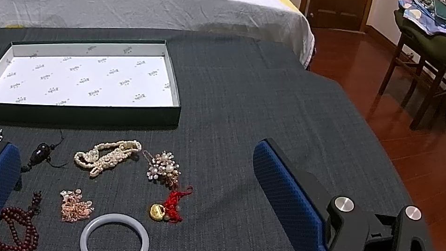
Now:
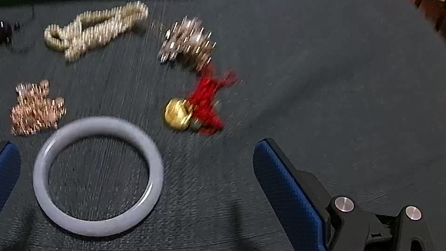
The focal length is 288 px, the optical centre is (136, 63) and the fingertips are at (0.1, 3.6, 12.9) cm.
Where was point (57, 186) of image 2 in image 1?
[92, 248]
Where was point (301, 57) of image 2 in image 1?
[239, 172]
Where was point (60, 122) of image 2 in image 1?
[91, 215]
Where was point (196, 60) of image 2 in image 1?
[169, 180]
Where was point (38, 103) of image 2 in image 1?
[77, 204]
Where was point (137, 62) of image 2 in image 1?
[134, 179]
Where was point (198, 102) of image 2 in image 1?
[168, 205]
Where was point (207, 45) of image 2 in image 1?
[176, 171]
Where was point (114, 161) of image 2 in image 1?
[122, 236]
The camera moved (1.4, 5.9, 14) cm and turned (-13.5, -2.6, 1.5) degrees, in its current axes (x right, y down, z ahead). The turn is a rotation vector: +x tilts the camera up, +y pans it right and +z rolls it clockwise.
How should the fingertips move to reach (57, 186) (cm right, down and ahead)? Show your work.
Match in image 1: (92, 248)
Lens distortion: too large to triangulate
Depth ≈ 14.1 cm
Right of the camera ≈ -4.2 cm
Down from the camera ≈ 6.6 cm
Offset = (right, down, depth) − fingertips = (-4.2, 6.6, 14.1) − (0.1, 3.6, 12.9) = (-4.3, 3.0, 1.2) cm
Between the fingers? no
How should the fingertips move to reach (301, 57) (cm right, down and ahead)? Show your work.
Match in image 1: (239, 172)
Lens distortion: too large to triangulate
Depth ≈ 20.4 cm
Right of the camera ≈ 13.3 cm
Down from the camera ≈ -0.6 cm
Offset = (right, down, depth) − fingertips = (13.3, -0.6, 20.4) − (0.1, 3.6, 12.9) = (13.2, -4.2, 7.5) cm
Between the fingers? no
